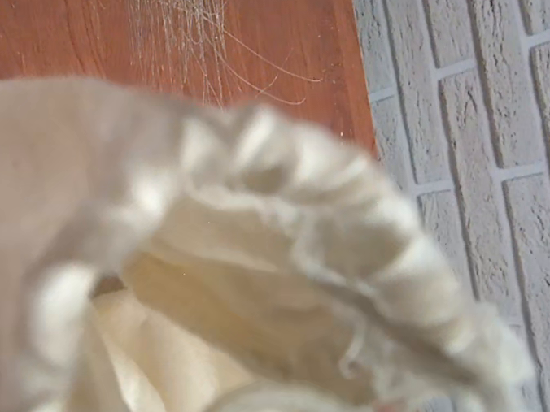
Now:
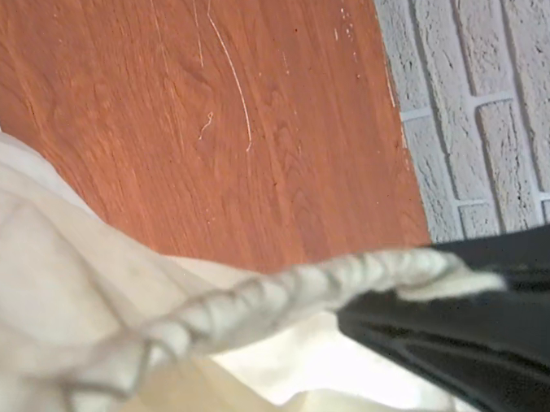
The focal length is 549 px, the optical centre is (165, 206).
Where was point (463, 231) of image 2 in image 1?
out of view
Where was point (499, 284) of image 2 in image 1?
moved
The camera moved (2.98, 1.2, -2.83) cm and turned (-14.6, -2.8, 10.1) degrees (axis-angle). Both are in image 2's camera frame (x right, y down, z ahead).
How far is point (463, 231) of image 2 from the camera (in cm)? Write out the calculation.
Match in image 1: out of view, so can't triangulate
Estimated depth ≈ 67.5 cm
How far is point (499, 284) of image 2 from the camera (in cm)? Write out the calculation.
Match in image 1: it moved, so can't triangulate
Estimated depth ≈ 10.4 cm
